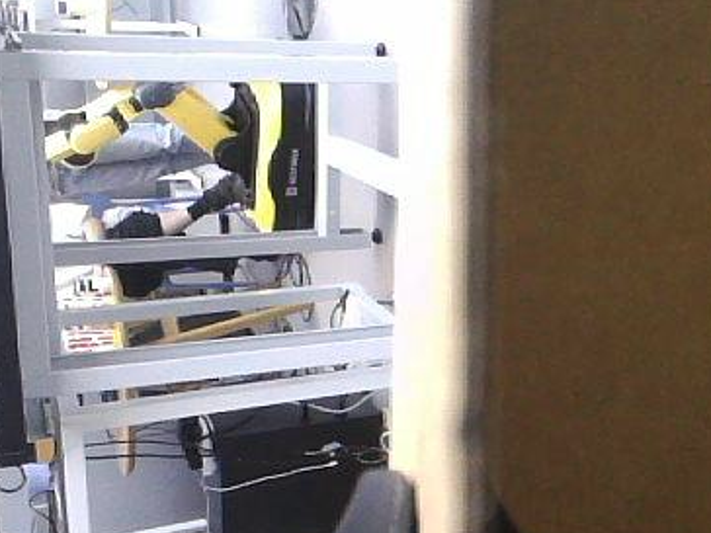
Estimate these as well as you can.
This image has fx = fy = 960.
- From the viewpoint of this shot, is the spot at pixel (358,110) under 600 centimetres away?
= yep
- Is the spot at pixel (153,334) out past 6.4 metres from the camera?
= nope
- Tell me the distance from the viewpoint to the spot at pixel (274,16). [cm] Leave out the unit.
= 345.1
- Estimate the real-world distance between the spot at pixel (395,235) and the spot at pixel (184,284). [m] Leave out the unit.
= 1.013
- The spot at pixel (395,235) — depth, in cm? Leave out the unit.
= 246.6
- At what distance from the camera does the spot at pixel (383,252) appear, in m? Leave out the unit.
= 2.539
